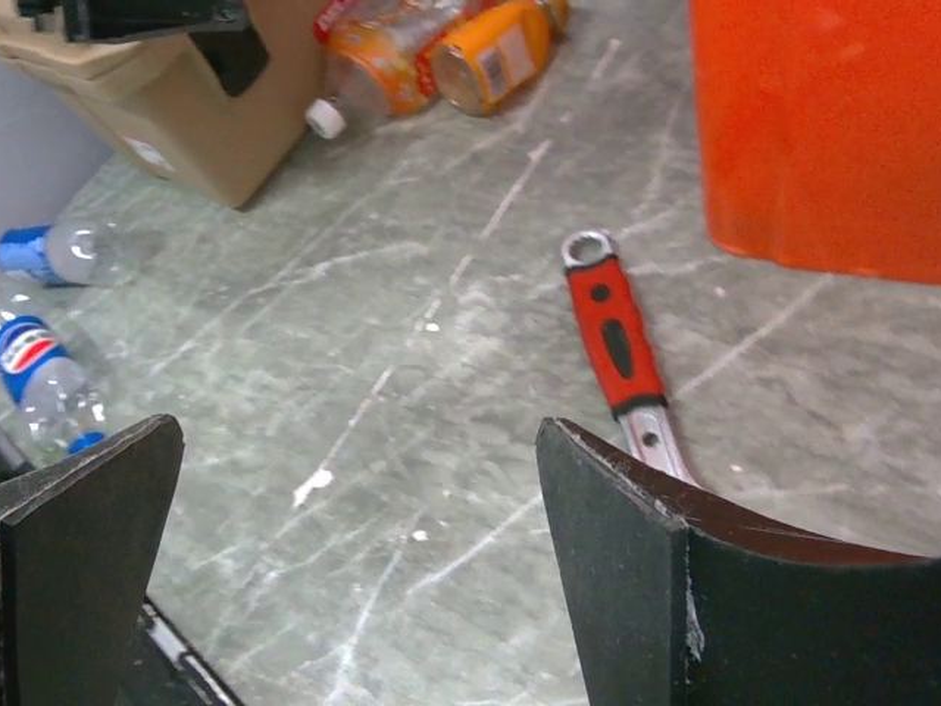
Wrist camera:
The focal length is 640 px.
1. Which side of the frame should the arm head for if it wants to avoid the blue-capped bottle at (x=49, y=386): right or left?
Right
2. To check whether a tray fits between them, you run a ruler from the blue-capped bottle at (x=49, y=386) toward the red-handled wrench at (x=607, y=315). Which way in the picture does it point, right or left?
Right
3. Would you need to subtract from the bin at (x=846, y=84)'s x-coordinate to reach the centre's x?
Yes
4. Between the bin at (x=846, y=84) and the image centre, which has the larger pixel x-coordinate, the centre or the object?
The object
